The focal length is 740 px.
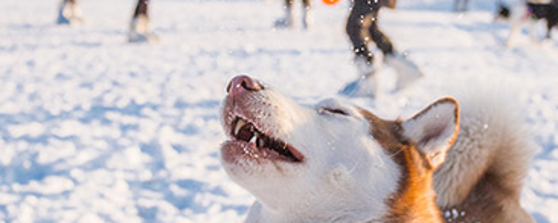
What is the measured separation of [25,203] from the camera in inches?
166

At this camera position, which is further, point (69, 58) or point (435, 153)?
point (69, 58)

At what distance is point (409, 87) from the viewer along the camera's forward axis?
22.5 feet

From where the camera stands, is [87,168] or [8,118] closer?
[87,168]

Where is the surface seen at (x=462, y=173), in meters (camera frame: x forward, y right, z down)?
(2.27, 0.58, 0.19)

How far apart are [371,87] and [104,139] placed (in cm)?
235

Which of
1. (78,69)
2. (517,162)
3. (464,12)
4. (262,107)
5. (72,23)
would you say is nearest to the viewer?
(262,107)

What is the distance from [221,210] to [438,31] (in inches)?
334

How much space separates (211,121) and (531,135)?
3.80 meters

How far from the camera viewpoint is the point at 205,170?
4.89 m

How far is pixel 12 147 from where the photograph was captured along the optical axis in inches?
208

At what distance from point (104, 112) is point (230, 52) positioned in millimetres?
3235

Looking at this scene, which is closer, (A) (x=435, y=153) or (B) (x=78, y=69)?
(A) (x=435, y=153)

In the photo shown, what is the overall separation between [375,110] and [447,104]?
171 inches

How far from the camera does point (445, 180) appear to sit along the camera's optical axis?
2.26 m

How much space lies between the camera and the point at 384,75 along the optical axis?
793cm

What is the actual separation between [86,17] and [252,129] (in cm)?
1117

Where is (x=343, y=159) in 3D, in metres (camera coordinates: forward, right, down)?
(1.61, 0.14, 0.11)

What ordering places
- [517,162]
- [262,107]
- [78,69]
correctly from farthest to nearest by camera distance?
[78,69]
[517,162]
[262,107]

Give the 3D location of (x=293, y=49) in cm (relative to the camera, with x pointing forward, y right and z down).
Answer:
(932, 19, -78)

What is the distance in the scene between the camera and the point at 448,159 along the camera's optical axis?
2243 mm

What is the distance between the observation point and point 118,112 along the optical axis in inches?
246

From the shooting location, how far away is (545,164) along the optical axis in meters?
5.14
